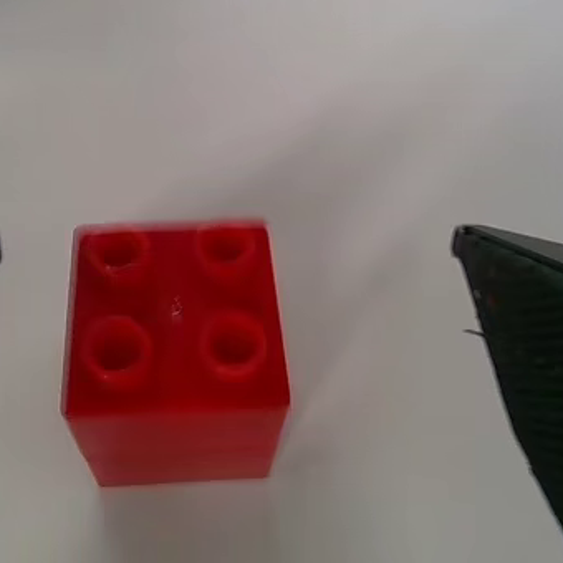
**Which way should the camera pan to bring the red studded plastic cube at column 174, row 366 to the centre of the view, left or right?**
left

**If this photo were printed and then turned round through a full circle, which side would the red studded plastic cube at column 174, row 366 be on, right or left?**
left

